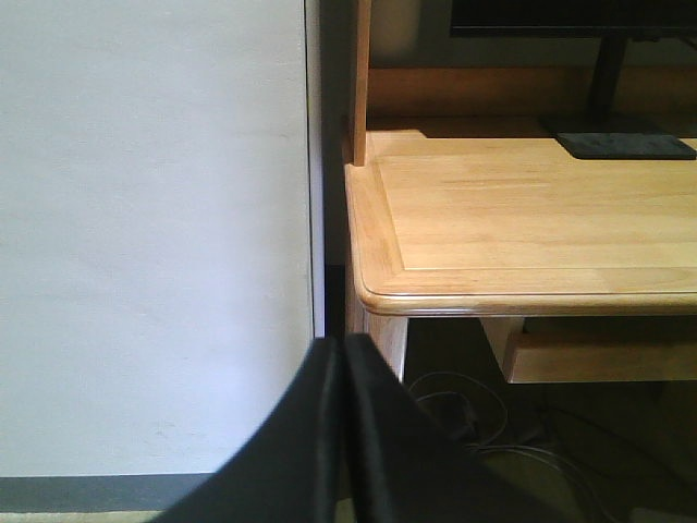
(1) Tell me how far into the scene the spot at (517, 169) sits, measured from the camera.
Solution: Approximately 70.2 centimetres
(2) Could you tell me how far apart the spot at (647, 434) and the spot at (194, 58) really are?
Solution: Approximately 125.3 centimetres
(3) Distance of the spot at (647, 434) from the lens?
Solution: Approximately 123.5 centimetres
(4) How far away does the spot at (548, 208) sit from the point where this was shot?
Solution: Approximately 60.7 centimetres
